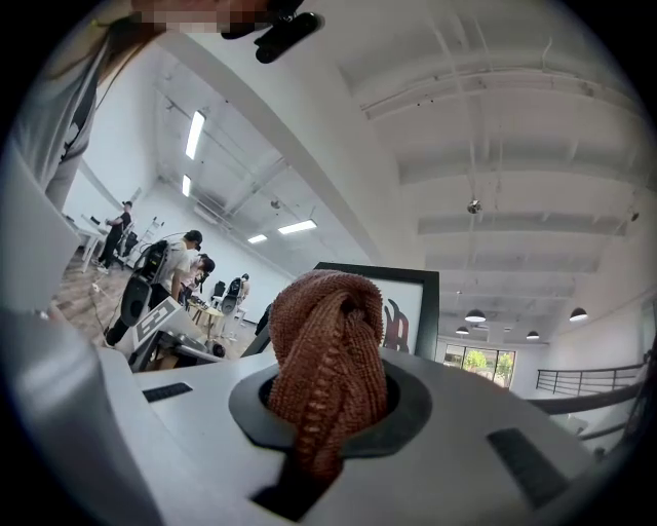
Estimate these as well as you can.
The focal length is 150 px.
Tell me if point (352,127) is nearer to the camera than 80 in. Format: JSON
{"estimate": true}
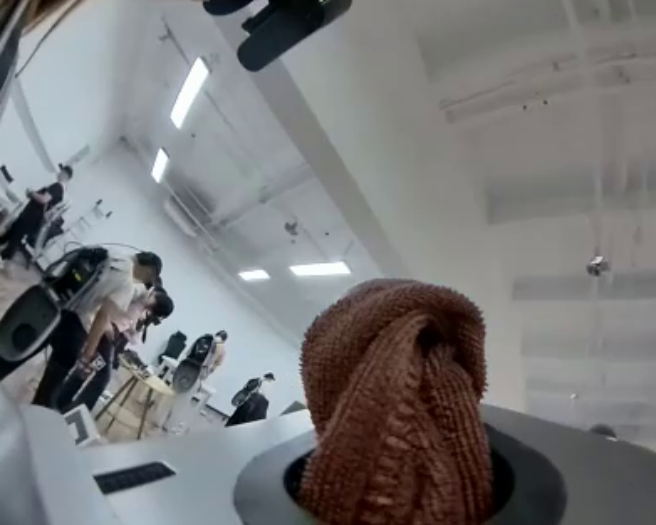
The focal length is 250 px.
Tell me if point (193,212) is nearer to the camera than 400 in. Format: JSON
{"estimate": true}
